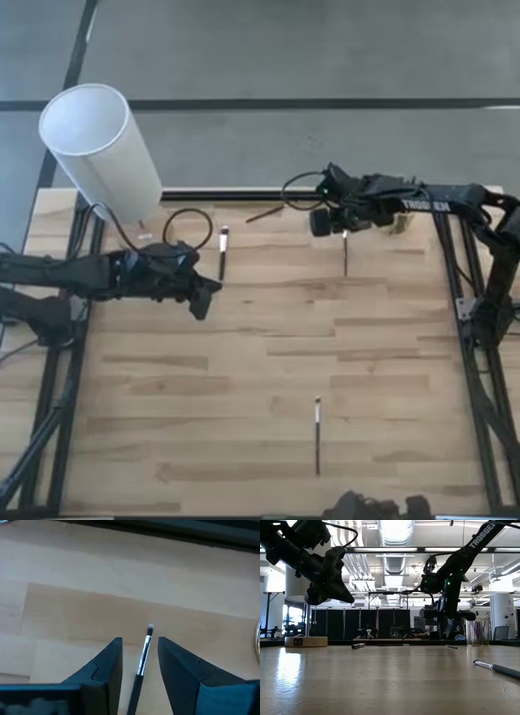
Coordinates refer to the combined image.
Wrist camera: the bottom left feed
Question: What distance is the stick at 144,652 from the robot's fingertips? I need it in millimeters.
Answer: 24

